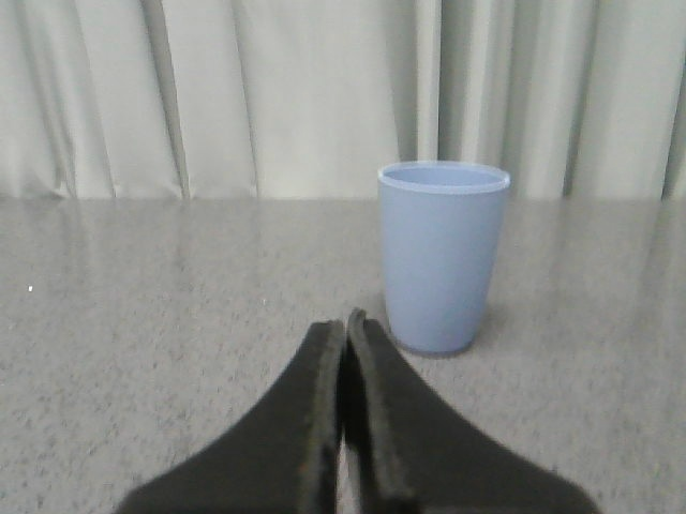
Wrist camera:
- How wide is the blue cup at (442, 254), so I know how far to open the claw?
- 6.7 cm
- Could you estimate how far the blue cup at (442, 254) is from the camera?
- 29.7 cm
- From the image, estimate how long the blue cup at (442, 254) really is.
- 12.7 cm
